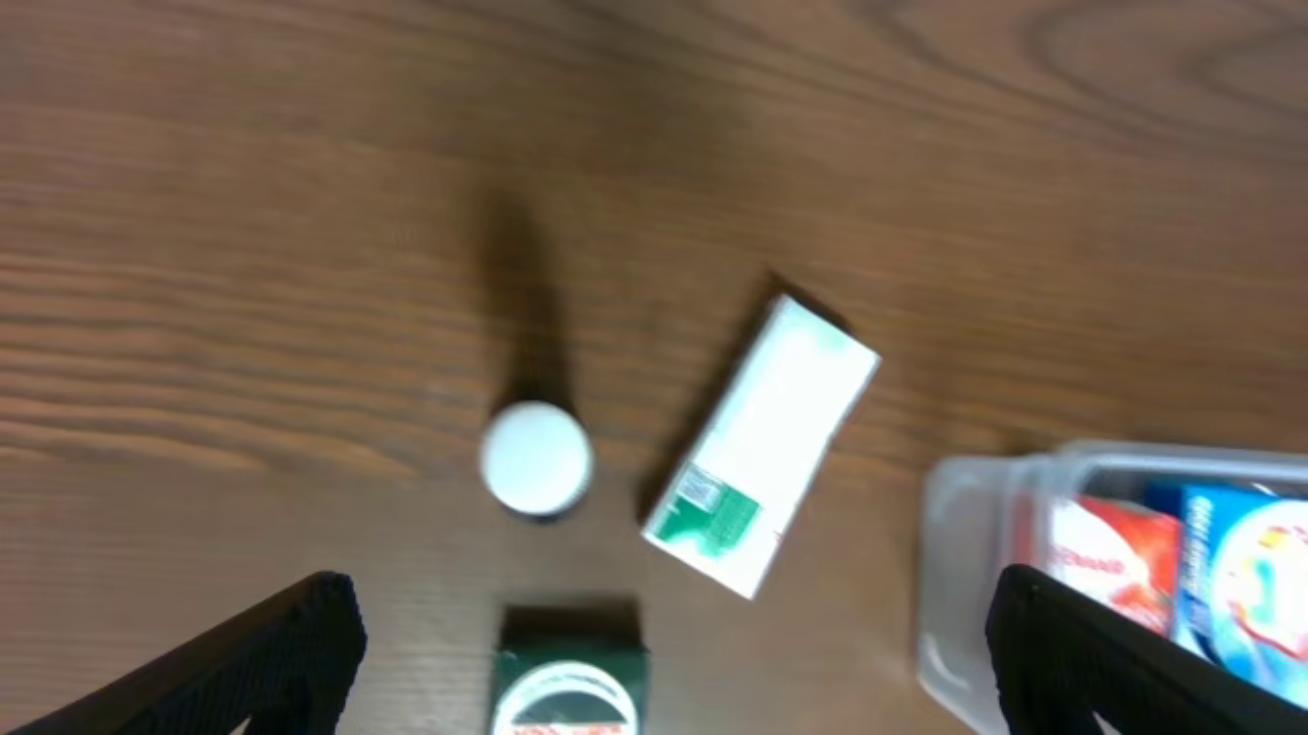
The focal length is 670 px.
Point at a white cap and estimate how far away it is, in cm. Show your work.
Pixel: (538, 460)
Opposite edges: (486, 433), (586, 484)
Size in pixels = √((586 - 486)² + (484 - 433)²) = 112 px
Physical size ≈ 3.0 cm
Depth = focal length × physical size / size in pixels = 670 × 3.0 / 112 = 17.9 cm
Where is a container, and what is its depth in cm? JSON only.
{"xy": [992, 497], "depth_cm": 26.2}
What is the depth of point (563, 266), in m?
0.298
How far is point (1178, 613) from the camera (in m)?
0.296
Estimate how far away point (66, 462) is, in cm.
25.7
